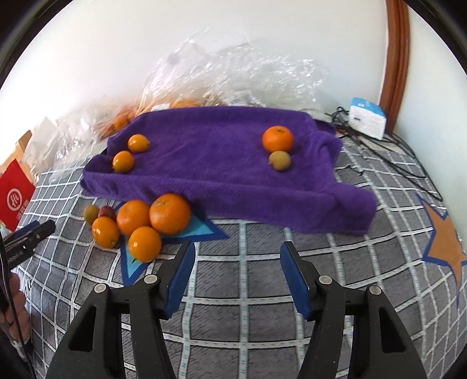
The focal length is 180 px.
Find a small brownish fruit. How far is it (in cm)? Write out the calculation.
Location: (279, 160)
Edges: (273, 152), (287, 168)
Span in pixels = sqrt((287 - 273)^2 + (168 - 152)^2) = 21 px
True span: about 2.6 cm
Distance = focal length * true span / span in pixels = 180 * 2.6 / 21 = 22.3 cm
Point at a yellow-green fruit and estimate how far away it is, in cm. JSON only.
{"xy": [91, 213], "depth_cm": 16.1}
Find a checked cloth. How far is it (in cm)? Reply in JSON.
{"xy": [257, 291], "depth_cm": 12.6}
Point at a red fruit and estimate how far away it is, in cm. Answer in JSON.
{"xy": [106, 212], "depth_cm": 16.5}
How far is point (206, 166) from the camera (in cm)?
22.6
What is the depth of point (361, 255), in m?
0.135
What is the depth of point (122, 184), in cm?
17.6
